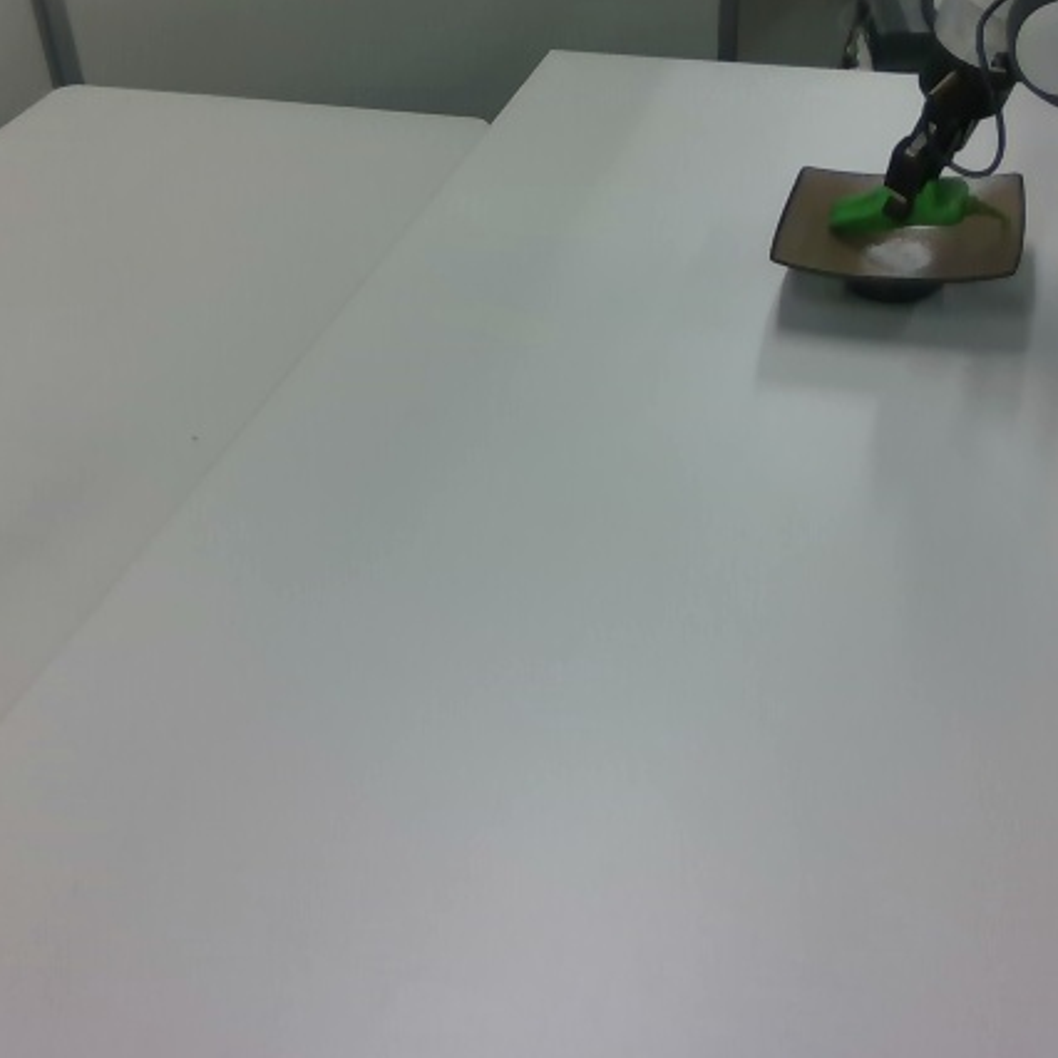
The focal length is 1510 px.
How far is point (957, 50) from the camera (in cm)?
120.2
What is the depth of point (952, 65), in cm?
122.1
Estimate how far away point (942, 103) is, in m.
1.245
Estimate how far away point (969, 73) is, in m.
1.218
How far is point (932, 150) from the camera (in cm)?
128.5
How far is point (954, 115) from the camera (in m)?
1.247
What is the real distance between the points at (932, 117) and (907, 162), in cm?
4.1
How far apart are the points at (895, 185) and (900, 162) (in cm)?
3.7
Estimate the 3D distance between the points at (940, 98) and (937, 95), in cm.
0.3
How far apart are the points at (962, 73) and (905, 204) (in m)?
0.141
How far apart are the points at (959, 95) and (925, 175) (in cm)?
9.1
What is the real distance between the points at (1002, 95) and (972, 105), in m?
0.025
